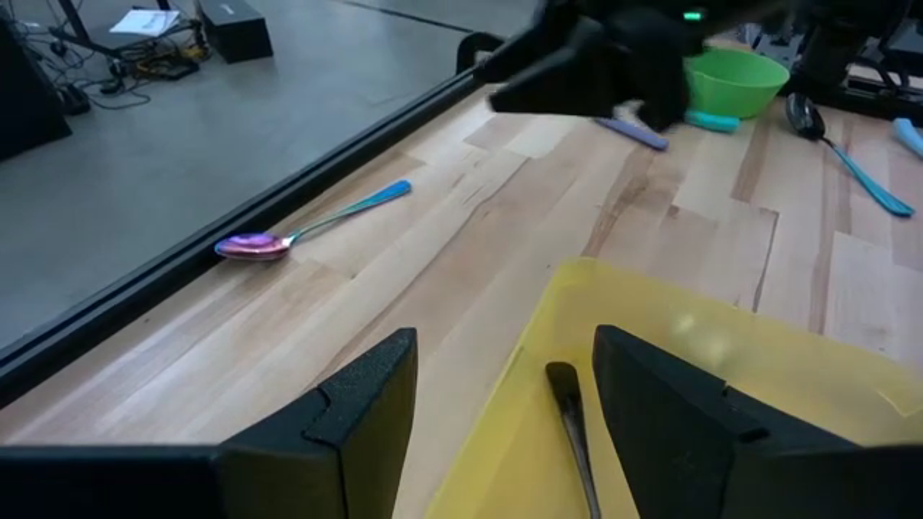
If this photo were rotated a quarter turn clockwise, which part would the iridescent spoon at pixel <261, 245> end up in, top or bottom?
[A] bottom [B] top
B
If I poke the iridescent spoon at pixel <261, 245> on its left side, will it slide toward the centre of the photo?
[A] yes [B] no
A
